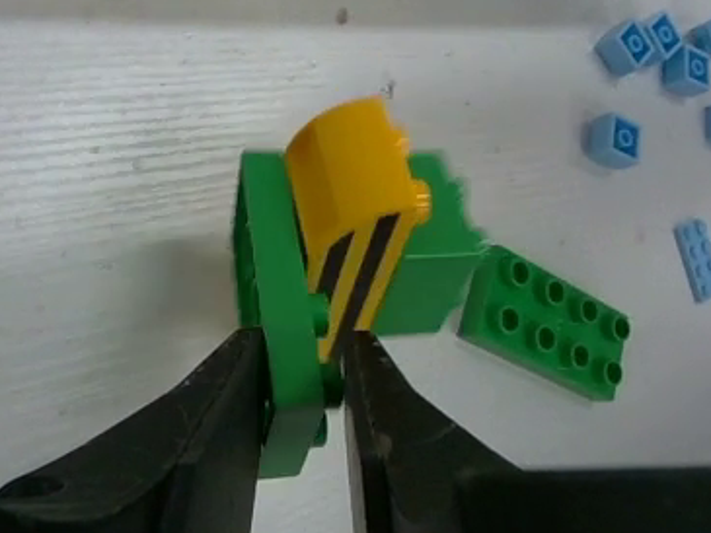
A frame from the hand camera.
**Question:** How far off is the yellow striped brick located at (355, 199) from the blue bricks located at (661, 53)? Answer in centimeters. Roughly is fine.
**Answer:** About 21 centimeters apart.

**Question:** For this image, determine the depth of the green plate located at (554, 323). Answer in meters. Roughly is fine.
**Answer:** About 0.25 meters.

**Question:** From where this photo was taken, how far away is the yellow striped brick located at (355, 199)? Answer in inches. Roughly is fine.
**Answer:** Around 6 inches.

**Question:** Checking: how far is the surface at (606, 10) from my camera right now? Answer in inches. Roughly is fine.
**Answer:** 12 inches.

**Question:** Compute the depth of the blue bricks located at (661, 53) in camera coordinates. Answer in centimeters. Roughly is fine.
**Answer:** 30 centimeters, roughly.

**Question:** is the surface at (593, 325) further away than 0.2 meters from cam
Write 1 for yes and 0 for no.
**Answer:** 1

